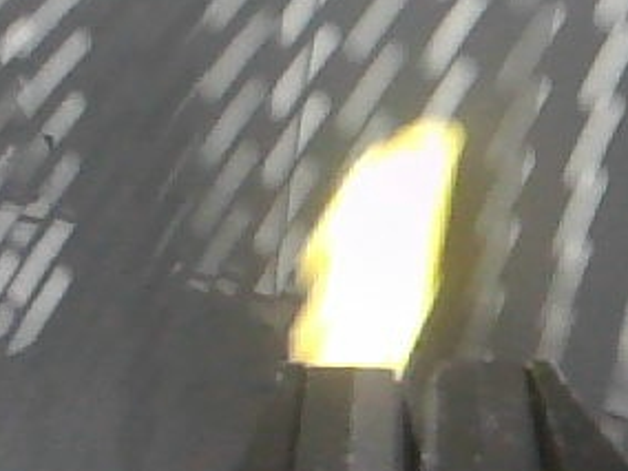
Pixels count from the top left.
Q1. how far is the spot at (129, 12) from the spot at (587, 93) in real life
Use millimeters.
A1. 118mm.

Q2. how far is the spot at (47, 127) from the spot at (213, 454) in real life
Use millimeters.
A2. 97mm.

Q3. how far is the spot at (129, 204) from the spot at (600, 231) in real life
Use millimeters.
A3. 124mm.

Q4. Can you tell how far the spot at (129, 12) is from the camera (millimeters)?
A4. 276mm.

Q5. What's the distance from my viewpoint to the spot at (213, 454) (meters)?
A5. 0.297m.

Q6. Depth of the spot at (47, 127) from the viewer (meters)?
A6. 0.297m.

